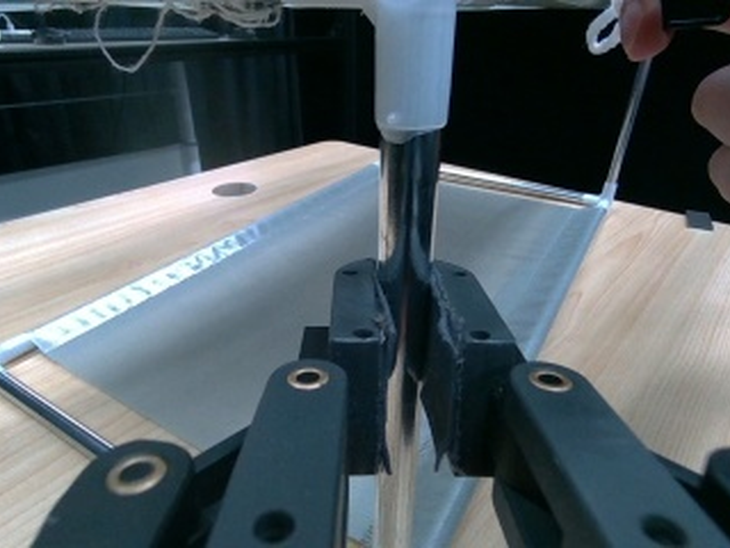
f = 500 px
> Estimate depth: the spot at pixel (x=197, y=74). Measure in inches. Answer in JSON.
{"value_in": 69.9}
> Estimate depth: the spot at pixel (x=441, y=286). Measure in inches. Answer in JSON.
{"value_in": 3.8}
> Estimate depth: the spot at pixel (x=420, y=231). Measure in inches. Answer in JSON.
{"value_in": 3.6}
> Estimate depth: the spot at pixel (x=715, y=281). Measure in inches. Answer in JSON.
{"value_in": 15.3}
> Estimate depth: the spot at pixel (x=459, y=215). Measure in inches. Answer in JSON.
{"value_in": 19.8}
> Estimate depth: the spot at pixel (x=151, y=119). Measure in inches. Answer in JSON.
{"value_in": 68.7}
